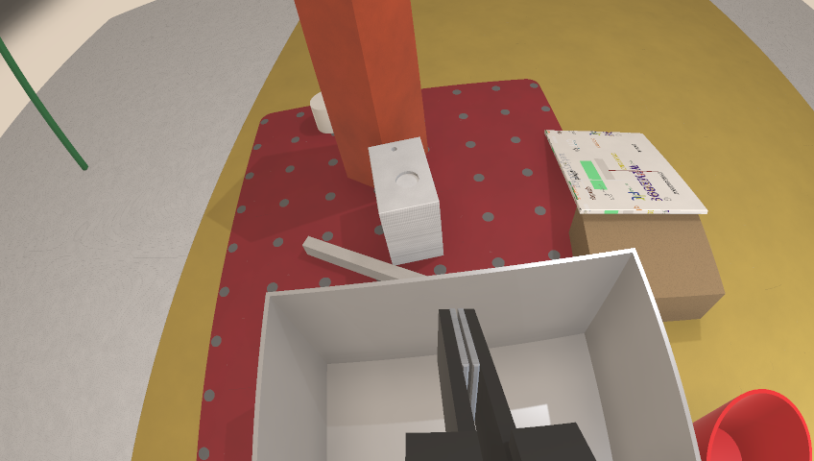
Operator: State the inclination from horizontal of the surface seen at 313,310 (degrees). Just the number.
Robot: 90
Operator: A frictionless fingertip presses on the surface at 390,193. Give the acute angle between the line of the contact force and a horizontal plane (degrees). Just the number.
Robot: 90
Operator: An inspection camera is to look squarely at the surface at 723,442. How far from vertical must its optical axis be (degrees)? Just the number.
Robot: 0
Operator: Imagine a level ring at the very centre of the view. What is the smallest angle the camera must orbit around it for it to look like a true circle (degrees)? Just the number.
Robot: 37
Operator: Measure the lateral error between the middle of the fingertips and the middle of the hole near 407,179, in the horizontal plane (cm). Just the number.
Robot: 18
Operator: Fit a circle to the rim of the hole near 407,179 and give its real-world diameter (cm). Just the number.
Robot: 2
